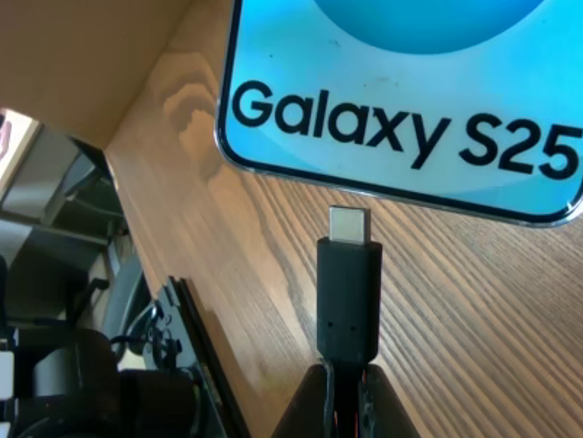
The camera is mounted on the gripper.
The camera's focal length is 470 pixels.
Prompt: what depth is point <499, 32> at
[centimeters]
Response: Point <499, 32> sits about 7.6 cm away.

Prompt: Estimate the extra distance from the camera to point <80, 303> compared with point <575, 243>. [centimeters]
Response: Estimated 222.5 cm.

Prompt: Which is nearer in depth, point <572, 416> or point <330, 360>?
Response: Point <330, 360> is nearer.

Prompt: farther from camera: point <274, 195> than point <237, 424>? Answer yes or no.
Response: yes

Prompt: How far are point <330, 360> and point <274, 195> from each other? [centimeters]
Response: My estimate is 36.4 cm.

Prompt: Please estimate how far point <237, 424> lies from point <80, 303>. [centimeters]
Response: 231.7 cm or so.

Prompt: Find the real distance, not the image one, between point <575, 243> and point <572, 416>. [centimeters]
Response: Roughly 9.0 cm in a straight line.

